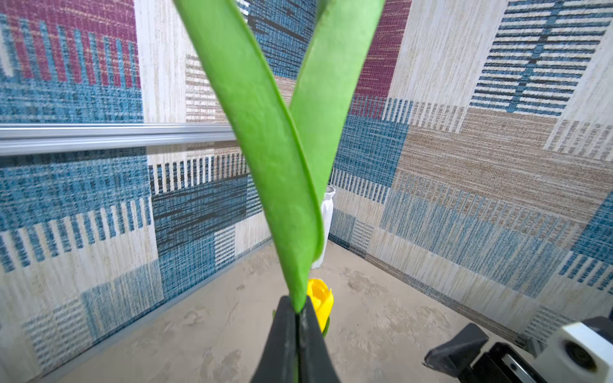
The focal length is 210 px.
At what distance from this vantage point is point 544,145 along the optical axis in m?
0.475

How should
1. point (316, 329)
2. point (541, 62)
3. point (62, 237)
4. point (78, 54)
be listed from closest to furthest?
point (316, 329) → point (78, 54) → point (62, 237) → point (541, 62)

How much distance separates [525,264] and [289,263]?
758 mm

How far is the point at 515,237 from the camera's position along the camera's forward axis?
1.765ft

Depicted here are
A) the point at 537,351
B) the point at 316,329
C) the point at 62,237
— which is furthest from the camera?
the point at 537,351

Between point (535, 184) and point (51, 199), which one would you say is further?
point (535, 184)

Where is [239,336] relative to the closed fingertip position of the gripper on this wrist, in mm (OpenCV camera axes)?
(-116, 253, 365)

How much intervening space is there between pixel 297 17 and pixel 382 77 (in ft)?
0.965

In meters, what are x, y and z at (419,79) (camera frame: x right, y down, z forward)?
(0.347, -0.273, 0.592)

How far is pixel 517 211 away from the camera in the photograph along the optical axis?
52.6 centimetres

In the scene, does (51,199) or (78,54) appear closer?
(78,54)

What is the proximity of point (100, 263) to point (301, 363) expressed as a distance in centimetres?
50.2

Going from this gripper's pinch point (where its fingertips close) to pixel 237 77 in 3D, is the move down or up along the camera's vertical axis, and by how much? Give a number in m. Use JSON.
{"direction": "up", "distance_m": 0.076}

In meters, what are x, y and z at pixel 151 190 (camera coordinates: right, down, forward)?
(-0.286, 0.010, 0.431)

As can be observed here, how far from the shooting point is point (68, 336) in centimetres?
38.9

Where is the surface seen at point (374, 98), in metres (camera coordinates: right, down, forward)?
(0.252, -0.257, 0.677)

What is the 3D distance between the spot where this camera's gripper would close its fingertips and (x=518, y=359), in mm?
307

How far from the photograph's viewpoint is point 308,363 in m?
0.062

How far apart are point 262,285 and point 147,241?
0.979 ft

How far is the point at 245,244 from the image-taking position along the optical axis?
0.707 metres

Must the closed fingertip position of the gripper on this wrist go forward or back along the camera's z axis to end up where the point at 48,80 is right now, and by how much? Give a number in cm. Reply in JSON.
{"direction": "forward", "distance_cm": 18.5}

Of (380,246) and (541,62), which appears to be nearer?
(541,62)

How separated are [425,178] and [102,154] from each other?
2.486 ft

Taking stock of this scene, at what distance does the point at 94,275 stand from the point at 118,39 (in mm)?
385

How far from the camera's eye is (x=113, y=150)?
0.361 metres

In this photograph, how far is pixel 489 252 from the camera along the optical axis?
22.71 inches

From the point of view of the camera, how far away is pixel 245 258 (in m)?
0.688
